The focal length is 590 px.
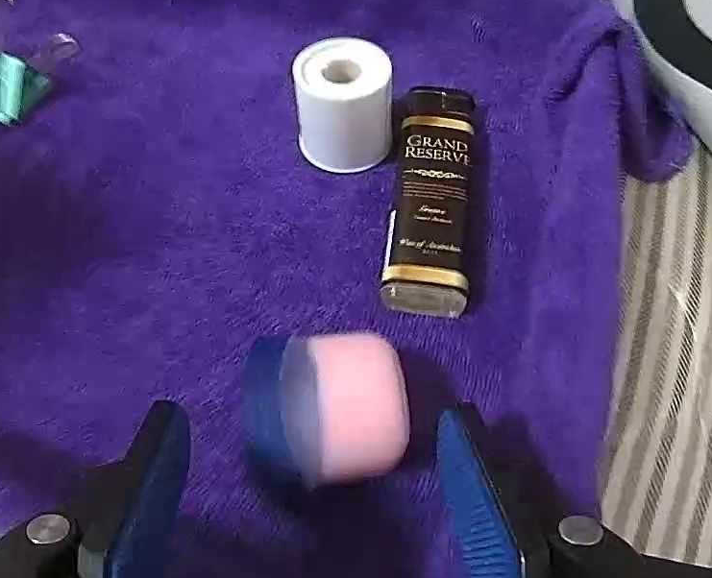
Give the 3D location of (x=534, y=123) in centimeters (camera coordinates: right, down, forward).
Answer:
(5.9, -5.3, 18.1)

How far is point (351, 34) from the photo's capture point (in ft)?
0.681

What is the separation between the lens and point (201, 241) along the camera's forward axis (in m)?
0.171

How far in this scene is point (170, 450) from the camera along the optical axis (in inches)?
3.87

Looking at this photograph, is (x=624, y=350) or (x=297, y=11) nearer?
(x=624, y=350)

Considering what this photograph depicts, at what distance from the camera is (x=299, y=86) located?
0.532ft

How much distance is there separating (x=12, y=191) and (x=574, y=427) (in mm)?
191

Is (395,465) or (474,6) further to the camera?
(474,6)

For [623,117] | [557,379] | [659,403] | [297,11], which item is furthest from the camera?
[297,11]

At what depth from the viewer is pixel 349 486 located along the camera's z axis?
135 millimetres

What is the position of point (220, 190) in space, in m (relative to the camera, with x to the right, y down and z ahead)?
(-0.042, -0.031, 0.181)

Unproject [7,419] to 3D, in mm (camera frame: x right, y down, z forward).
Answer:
(-97, 38, 142)

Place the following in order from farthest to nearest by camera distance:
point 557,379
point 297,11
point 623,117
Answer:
point 297,11, point 623,117, point 557,379

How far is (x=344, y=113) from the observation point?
0.163m

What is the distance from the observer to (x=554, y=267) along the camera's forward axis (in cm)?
14.2

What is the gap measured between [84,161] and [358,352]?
0.408ft

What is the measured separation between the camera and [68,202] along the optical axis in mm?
180

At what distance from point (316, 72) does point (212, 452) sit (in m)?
0.110

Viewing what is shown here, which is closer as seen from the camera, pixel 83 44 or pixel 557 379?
pixel 557 379

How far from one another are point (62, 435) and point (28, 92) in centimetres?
13.9

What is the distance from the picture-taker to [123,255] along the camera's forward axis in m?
0.169

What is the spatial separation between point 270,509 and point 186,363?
0.149 ft

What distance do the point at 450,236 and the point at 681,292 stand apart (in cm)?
7.9
